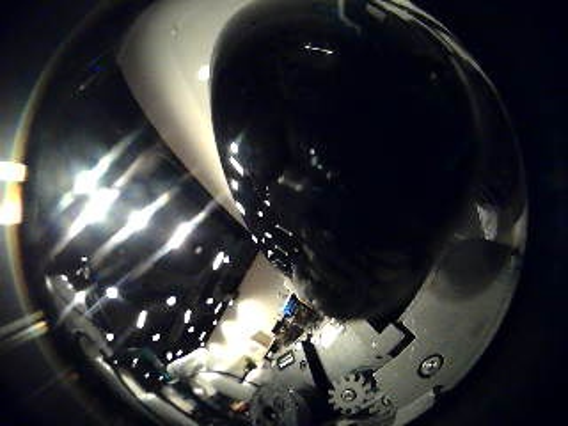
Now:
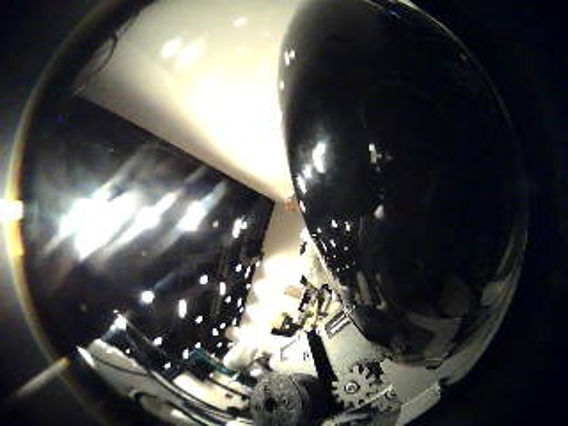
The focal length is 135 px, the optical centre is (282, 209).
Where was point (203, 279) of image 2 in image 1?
[171, 300]
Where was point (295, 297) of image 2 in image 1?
[263, 344]
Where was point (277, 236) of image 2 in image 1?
[257, 280]
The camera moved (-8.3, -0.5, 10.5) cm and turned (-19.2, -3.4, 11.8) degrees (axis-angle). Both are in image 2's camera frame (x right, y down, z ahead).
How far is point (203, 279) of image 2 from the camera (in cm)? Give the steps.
Match in image 1: (171, 300)
Lens distortion: too large to triangulate
Estimated depth ≈ 341.4 cm
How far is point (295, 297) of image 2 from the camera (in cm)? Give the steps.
Match in image 1: (263, 344)
Lens distortion: too large to triangulate
Estimated depth ≈ 463.7 cm
